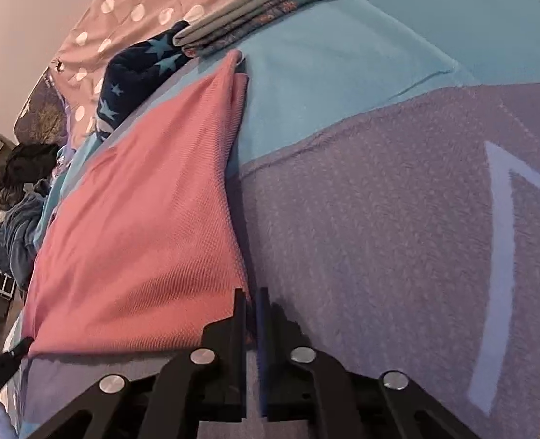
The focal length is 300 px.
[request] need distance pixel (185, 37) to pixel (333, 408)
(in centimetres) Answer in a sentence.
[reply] The Euclidean distance from pixel (185, 37) to pixel (333, 408) measures 39.5cm.
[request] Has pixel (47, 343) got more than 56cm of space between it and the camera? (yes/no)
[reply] no
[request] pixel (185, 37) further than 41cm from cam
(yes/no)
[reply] no
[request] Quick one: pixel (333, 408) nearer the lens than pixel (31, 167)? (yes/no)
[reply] yes
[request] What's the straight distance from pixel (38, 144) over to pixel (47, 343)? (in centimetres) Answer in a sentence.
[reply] The direct distance between pixel (38, 144) and pixel (47, 343) works out to 137.1cm.
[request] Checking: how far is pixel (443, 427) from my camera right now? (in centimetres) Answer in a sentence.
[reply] From the viewpoint of this photo, pixel (443, 427) is 4.8cm away.
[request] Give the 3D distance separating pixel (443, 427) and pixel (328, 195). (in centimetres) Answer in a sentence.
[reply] As the crow flies, pixel (443, 427) to pixel (328, 195) is 11.2cm.
